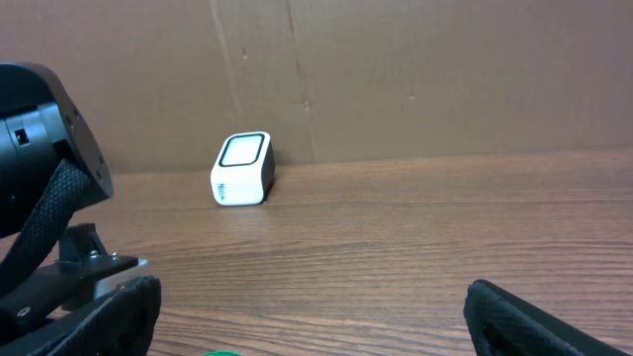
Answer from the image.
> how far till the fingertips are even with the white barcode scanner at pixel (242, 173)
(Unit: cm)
39.8 cm
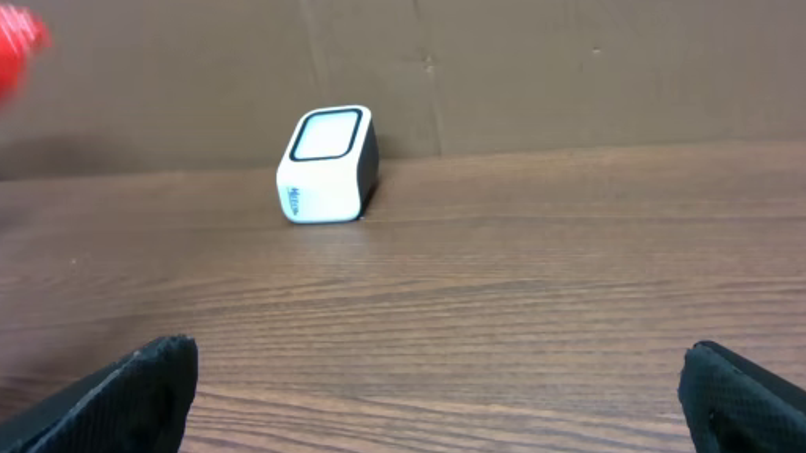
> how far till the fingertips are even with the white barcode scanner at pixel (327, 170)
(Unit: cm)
39.9 cm
